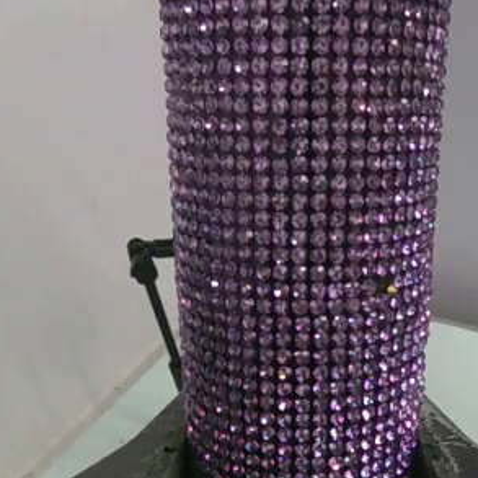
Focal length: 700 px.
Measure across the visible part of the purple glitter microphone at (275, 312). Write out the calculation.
Actual size ≈ 3.6 cm
Edge pixels: (180, 312), (428, 312)
Size in pixels = 428 − 180 = 248 px
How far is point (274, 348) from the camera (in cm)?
9.4
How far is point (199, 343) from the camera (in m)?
0.100
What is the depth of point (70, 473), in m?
0.832
